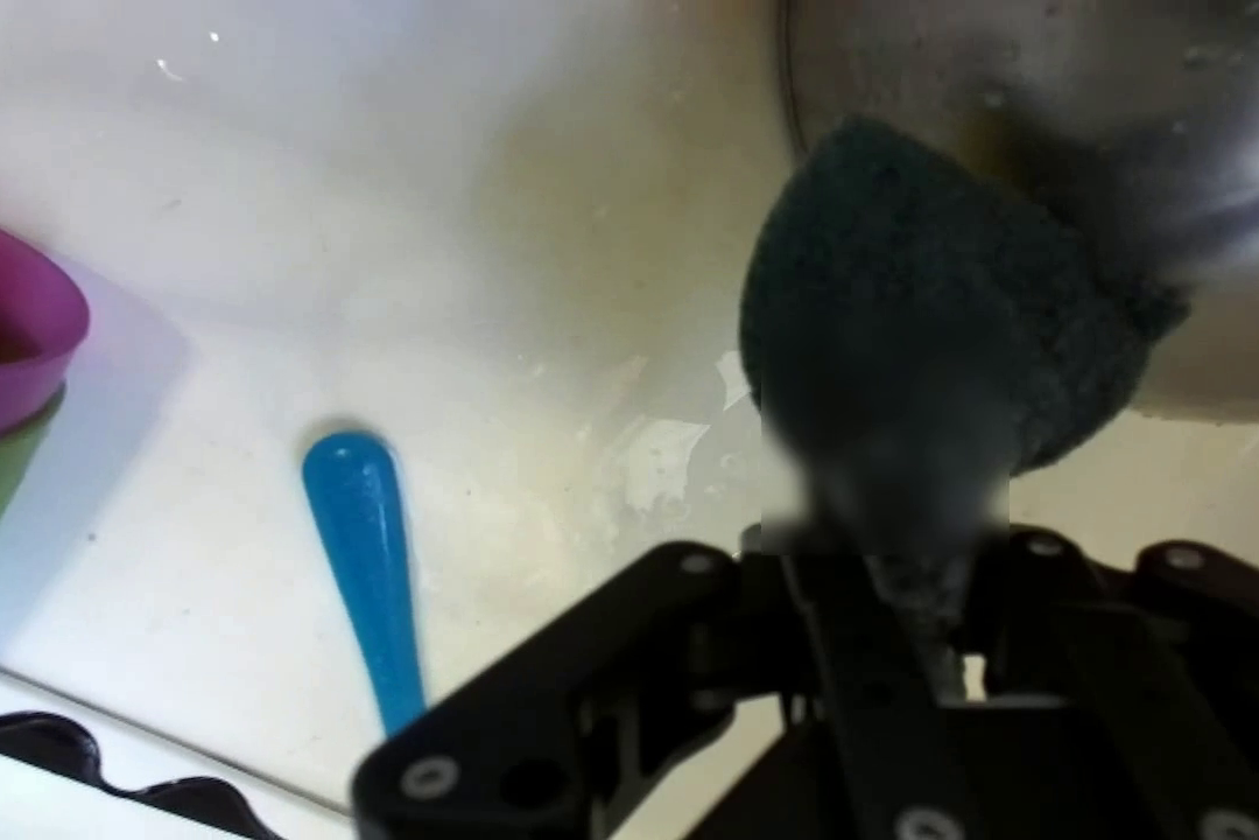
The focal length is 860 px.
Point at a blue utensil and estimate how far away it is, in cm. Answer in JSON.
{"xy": [367, 559], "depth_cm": 23.1}
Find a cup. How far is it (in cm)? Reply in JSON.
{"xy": [12, 396], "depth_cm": 15.6}
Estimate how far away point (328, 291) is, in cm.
21.0
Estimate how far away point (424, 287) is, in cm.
21.5
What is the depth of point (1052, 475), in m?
0.28
